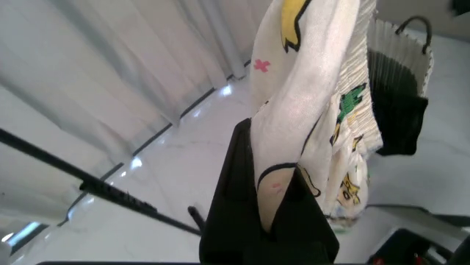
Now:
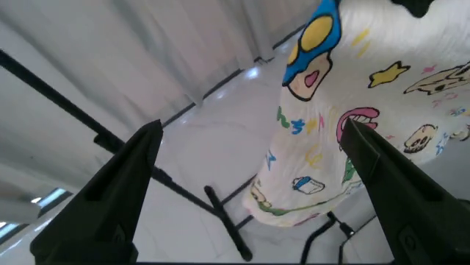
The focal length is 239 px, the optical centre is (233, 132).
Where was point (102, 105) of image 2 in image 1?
[77, 134]
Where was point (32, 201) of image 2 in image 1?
[3, 239]
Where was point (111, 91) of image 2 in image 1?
[86, 119]
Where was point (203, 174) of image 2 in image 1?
[185, 194]
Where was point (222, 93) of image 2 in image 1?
[199, 111]
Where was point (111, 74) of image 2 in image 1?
[85, 103]
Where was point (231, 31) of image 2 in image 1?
[203, 53]
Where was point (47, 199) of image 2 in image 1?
[19, 235]
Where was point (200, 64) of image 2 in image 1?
[175, 85]
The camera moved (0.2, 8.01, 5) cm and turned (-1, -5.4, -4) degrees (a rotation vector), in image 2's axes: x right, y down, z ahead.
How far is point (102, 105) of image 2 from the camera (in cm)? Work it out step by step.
In image 1: (77, 134)
Lens distortion: small
With the camera's turn undone = (77, 134) rotated by (1, 5.4, 4) degrees = (108, 120)
Parallax in y = 120 − 105 = 15 px
Pixels from centre = 120 − 132 = -12 px
Depth = (focal length × move down − pixels from centre × move ahead) ÷ parallax = (239 × 8.01 − (-12) × 5) ÷ 15 = (1914.39 − (-60)) ÷ 15 = 1974.39 ÷ 15 = 131.6 cm
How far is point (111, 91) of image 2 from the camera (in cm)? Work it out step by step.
In image 1: (86, 119)
Lens distortion: small
With the camera's turn undone = (86, 119) rotated by (1, 5.4, 4) degrees = (117, 107)
Parallax in y = 107 − 91 = 16 px
Pixels from centre = 107 − 132 = -25 px
Depth = (focal length × move down − pixels from centre × move ahead) ÷ parallax = (239 × 8.01 − (-25) × 5) ÷ 16 = (1914.39 − (-125)) ÷ 16 = 2039.39 ÷ 16 = 127.5 cm
